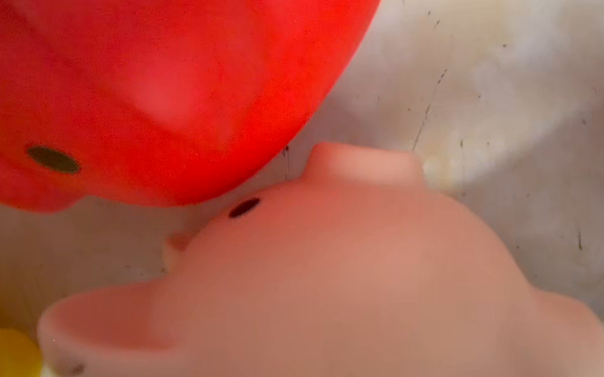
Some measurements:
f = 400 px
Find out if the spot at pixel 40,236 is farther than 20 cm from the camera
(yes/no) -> no
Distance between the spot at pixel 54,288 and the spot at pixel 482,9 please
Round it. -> 19 cm
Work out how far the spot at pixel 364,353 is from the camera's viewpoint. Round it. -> 7 cm
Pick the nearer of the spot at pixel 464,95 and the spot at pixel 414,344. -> the spot at pixel 414,344
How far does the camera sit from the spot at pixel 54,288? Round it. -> 14 cm
